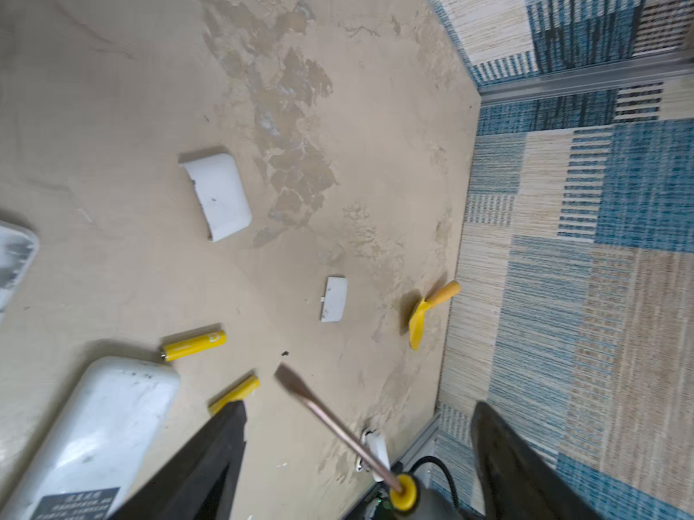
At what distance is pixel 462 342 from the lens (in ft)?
2.319

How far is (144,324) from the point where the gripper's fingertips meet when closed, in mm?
171

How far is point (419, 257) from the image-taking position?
510 millimetres

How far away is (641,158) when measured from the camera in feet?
1.660

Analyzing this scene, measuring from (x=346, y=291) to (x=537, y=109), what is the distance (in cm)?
60.0

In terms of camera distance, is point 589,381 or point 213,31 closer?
point 213,31

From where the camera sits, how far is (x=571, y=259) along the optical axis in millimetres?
573

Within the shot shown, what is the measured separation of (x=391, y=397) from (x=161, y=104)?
490mm

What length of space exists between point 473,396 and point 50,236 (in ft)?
2.524

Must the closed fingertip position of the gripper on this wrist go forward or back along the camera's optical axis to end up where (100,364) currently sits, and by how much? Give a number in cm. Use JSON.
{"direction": "forward", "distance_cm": 7.8}

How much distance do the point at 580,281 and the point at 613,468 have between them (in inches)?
12.61

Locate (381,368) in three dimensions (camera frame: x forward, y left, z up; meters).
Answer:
(0.461, -0.054, -0.159)

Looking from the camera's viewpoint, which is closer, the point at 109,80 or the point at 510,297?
the point at 109,80

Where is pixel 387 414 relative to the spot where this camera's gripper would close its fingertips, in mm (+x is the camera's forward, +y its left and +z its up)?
(407, -67, -199)

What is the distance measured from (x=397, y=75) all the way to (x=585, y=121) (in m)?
0.452

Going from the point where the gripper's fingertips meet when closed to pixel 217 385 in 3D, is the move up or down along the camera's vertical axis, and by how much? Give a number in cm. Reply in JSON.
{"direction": "down", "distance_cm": 4.8}

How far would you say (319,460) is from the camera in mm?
372

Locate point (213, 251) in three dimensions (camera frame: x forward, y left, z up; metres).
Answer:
(0.226, 0.102, 0.006)

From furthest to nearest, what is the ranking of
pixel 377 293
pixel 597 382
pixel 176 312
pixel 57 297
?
pixel 597 382, pixel 377 293, pixel 176 312, pixel 57 297

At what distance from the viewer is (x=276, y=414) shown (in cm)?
30.4

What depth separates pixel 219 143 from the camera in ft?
0.709

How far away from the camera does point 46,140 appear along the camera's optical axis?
0.495ft

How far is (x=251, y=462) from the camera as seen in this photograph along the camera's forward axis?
289 mm

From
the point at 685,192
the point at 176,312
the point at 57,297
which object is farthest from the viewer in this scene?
the point at 685,192

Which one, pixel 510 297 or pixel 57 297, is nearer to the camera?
pixel 57 297

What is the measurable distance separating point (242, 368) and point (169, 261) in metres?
0.110

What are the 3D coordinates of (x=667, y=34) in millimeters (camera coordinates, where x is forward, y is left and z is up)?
(438, -514, 337)
